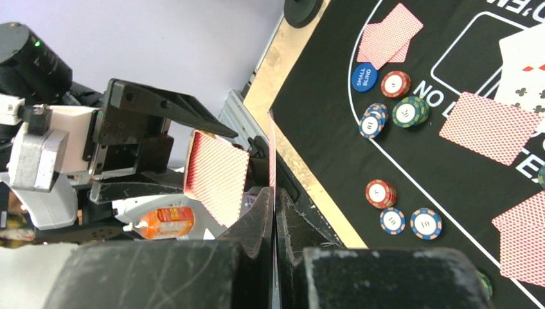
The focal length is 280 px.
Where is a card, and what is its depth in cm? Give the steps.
Location: (489, 127)
Opposite edges: (478, 152), (500, 103)
Apparent span = √((500 − 478)² + (152 − 103)²) = 54 px
Real span ≈ 6.3 cm
Depth = focal length × real span / apparent span = 280 × 6.3 / 54 = 32.7 cm
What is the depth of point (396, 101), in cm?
42.7
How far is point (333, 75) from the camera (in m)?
0.526
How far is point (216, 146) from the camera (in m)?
0.247
